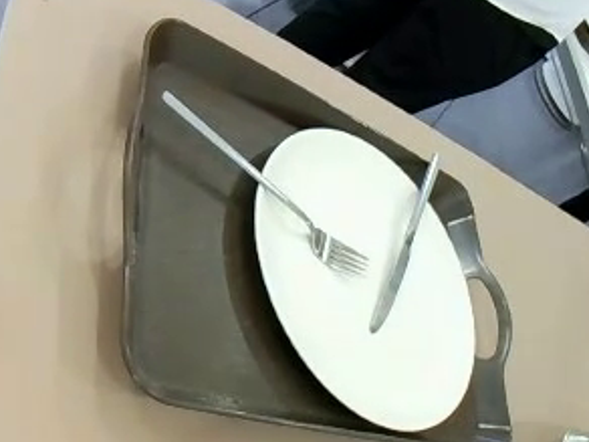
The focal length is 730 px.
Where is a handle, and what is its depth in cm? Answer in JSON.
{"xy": [190, 118], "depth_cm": 48.4}
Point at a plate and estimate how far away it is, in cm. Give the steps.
Pixel: (402, 376)
Edges: (297, 133), (431, 424)
Apparent span = sqrt((431 - 297)^2 + (424 - 133)^2) = 320 px
Physical span: about 25.1 cm
Distance from the camera = focal length * physical span / apparent span = 730 * 25.1 / 320 = 57.3 cm
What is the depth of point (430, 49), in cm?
121.1
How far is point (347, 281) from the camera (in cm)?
56.8
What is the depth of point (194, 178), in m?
0.499
